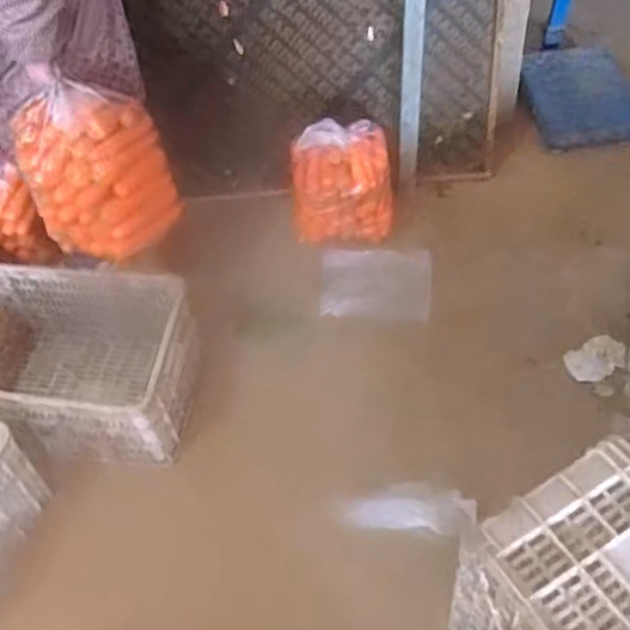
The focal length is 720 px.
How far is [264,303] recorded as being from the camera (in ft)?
6.637

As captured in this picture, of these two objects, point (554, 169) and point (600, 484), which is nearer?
point (600, 484)

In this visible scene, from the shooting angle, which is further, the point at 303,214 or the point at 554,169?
the point at 554,169

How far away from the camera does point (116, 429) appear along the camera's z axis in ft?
4.937

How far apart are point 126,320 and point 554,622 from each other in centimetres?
124.6

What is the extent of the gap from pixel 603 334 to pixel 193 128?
49.20 inches

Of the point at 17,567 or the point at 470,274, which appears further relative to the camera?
the point at 470,274

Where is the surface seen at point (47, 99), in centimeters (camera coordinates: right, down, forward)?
(-52.4, -42.1, 142.3)

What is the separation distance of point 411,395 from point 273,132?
0.879 m

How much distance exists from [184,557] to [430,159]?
1267 mm

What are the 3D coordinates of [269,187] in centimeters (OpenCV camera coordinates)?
(-13.7, -38.6, 218.0)

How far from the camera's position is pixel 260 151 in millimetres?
2130

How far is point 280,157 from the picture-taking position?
2145mm

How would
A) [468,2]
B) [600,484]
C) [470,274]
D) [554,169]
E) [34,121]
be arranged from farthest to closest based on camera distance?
[554,169] → [470,274] → [468,2] → [34,121] → [600,484]

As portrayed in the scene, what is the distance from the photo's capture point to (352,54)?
6.507 feet

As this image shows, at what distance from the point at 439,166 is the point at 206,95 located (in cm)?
70.1

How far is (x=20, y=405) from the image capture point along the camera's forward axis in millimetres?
1485

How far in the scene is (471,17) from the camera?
1.923 m

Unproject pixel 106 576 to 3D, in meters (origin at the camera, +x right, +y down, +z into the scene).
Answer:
(-0.449, 0.566, 1.560)

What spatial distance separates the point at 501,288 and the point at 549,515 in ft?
3.664

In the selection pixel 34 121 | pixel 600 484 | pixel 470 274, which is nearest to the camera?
pixel 600 484

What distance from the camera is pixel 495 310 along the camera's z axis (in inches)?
76.88

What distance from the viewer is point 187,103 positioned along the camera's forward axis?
2043 mm
